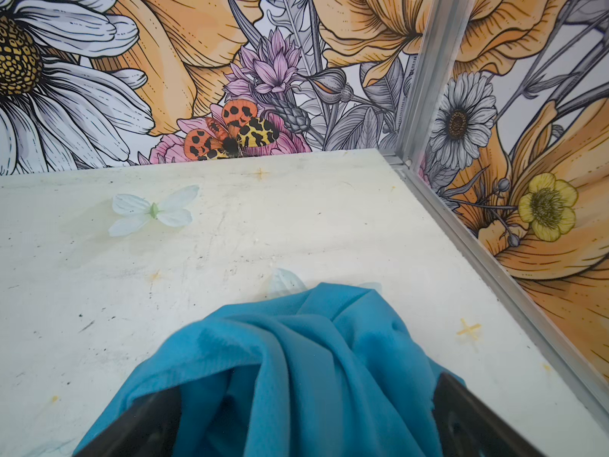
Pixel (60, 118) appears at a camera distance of 36.6 centimetres.
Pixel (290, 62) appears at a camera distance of 37.4 centimetres.
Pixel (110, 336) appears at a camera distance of 19.8 centimetres.
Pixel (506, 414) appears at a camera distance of 16.2 centimetres.
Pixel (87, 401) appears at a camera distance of 16.6 centimetres.
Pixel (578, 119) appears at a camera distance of 23.3 centimetres.
